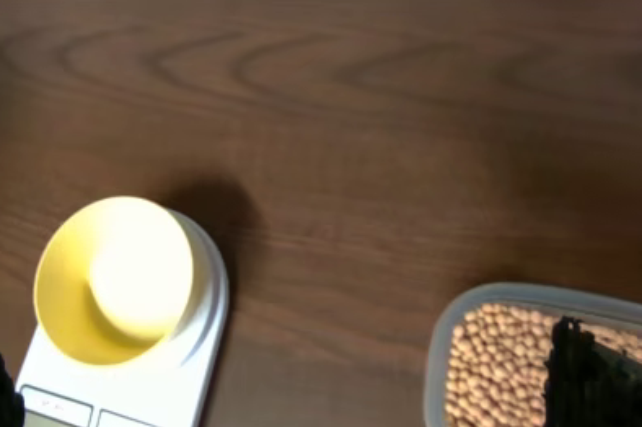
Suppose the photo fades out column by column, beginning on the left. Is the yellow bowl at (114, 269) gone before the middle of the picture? yes
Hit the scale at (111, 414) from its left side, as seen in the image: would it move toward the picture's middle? yes
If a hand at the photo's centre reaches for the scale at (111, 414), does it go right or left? left
